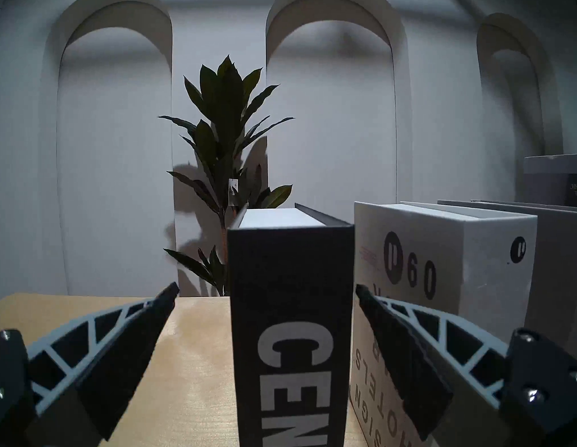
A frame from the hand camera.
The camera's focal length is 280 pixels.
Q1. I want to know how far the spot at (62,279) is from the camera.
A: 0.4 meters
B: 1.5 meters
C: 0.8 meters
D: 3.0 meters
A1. B

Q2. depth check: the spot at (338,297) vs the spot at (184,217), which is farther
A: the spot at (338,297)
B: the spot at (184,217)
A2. B

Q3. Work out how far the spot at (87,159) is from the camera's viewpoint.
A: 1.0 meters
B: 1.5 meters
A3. B

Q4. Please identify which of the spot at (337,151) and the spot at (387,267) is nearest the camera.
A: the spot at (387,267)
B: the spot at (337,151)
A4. A

